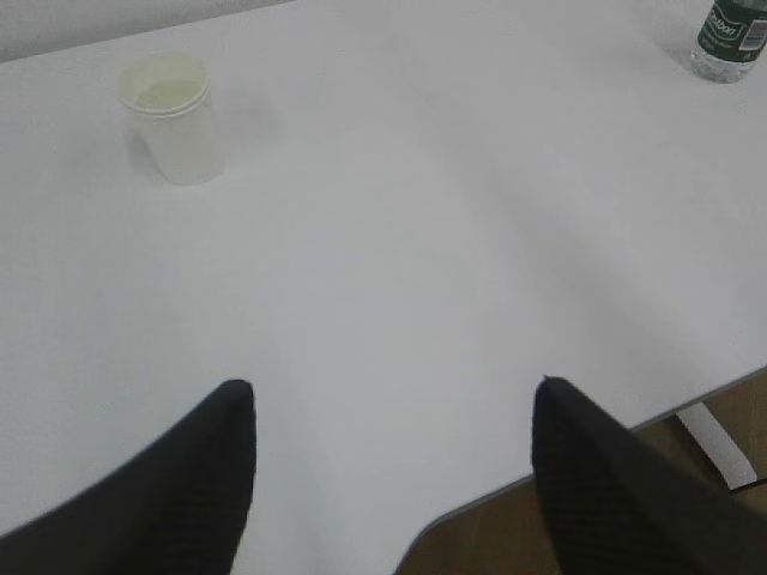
Pushing it away from the image centre, which direction does the cup go: left or right?
A. right
B. left
B. left
To slide the cup toward the centre of the photo, which side of it should you push on, left or right?
A. left
B. right
A. left
